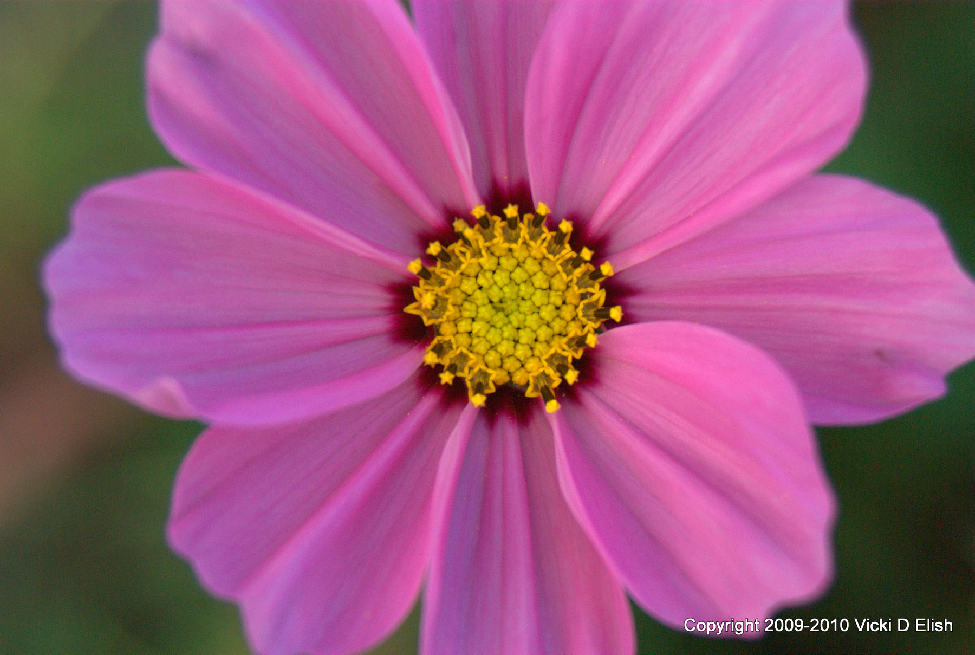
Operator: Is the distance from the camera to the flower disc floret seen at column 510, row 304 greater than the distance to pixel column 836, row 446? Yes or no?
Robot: No
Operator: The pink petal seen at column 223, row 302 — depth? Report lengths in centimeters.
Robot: 7.6 cm
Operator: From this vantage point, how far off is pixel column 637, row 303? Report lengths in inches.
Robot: 3.3 in
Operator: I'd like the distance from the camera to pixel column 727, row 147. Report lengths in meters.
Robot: 0.076 m
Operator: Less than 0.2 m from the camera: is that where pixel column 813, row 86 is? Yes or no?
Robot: Yes
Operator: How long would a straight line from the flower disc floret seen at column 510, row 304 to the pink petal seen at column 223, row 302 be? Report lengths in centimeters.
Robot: 2.2 cm
